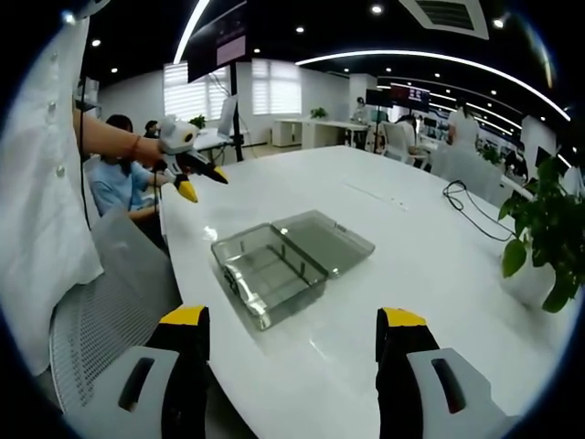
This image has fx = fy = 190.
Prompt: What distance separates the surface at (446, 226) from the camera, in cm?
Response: 41.8 cm

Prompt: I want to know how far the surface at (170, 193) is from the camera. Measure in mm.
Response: 603 mm

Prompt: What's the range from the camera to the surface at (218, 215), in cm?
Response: 46.7 cm

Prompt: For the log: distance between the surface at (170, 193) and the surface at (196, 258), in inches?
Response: 16.4 in

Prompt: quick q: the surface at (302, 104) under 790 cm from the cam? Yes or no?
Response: yes

